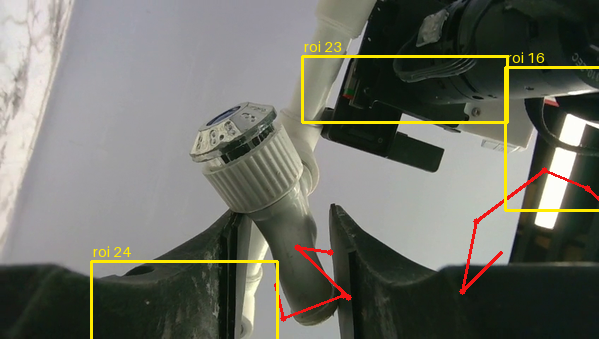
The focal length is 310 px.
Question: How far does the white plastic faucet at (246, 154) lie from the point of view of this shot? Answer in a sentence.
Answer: The picture puts the white plastic faucet at (246, 154) at a depth of 11.1 centimeters.

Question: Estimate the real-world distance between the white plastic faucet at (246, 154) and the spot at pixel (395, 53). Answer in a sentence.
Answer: Measured in 3D, the distance from the white plastic faucet at (246, 154) to the spot at pixel (395, 53) is 13.7 centimeters.

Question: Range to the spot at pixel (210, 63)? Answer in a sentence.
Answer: The spot at pixel (210, 63) has a depth from the camera of 67.2 centimeters.

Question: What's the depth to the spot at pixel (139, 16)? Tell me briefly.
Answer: The spot at pixel (139, 16) sits 63.3 centimeters from the camera.

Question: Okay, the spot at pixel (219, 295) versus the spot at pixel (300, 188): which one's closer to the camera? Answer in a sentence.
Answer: From the camera's viewpoint, the closer of the spot at pixel (219, 295) and the spot at pixel (300, 188) is the spot at pixel (219, 295).

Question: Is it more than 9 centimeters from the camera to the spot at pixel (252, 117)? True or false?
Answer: true

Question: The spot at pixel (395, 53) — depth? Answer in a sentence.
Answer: In this image, the depth of the spot at pixel (395, 53) is roughly 19.7 centimeters.

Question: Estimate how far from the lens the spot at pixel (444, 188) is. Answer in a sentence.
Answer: Seen from the camera, the spot at pixel (444, 188) lies at a depth of 82.3 centimeters.

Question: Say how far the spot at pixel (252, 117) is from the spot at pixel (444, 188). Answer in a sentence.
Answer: From the spot at pixel (252, 117) to the spot at pixel (444, 188) it is 81.6 centimeters.

